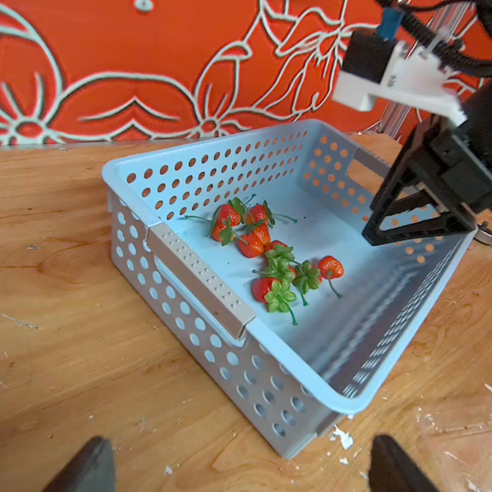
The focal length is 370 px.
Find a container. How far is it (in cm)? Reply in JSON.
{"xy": [303, 375], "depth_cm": 17.5}
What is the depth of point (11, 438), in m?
0.195
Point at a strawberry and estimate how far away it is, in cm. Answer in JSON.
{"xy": [332, 270], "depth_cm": 35.5}
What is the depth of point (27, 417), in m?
0.204
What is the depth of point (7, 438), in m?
0.194
